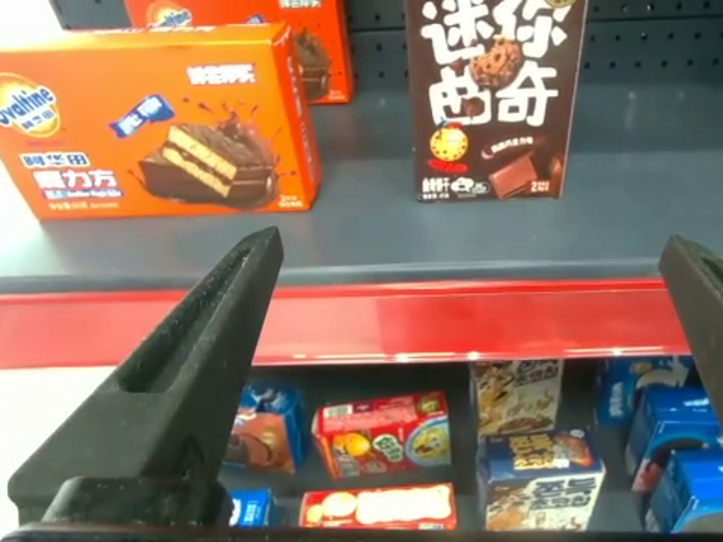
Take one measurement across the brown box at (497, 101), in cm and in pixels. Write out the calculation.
Actual size ≈ 8.8 cm
Endpoints: (411, 101), (573, 101)
Apparent size = 573 - 411 = 162 px
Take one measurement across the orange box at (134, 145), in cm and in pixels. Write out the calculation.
Actual size ≈ 10.9 cm
Endpoints: (131, 32), (137, 216)
Apparent size = √((137 - 131)² + (216 - 32)²) = 184 px
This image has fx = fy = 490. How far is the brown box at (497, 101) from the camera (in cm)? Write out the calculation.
Distance from the camera = focal length · actual size / apparent size = 490 · 8.8 / 162 = 26.6 cm
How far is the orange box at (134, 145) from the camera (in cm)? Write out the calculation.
Distance from the camera = focal length · actual size / apparent size = 490 · 10.9 / 184 = 29.0 cm
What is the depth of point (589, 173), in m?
0.334
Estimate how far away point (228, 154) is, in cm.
27.9
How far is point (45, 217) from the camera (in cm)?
30.9
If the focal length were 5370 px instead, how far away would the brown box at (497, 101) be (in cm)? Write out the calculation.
Distance from the camera = focal length · actual size / apparent size = 5370 · 8.8 / 162 = 291.7 cm
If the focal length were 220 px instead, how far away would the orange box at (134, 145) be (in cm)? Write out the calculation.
Distance from the camera = focal length · actual size / apparent size = 220 · 10.9 / 184 = 13.0 cm
